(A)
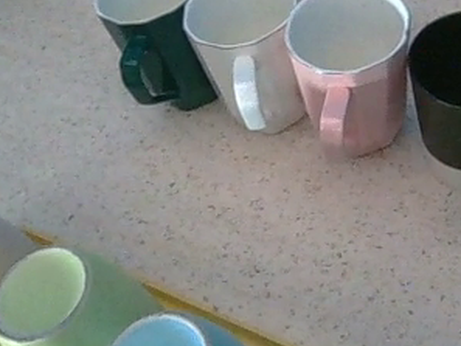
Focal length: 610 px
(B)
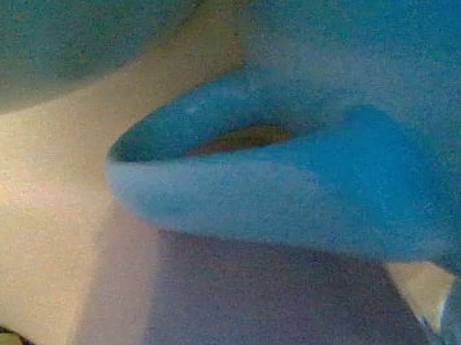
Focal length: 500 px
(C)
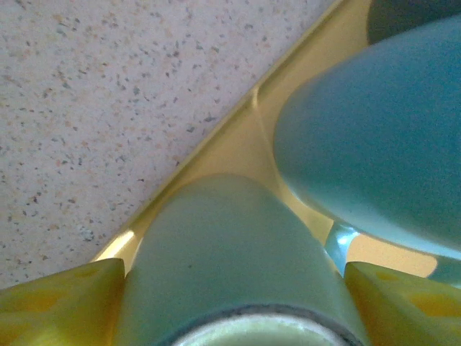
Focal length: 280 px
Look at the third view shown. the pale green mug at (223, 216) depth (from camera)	9 cm.
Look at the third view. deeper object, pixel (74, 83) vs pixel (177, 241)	Pixel (74, 83).
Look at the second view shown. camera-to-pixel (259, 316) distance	7 cm.
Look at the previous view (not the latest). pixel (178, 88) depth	13 cm.
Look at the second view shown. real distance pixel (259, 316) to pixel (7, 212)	10 cm.
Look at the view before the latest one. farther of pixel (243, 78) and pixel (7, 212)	Pixel (7, 212).
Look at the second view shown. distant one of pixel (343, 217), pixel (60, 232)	Pixel (60, 232).
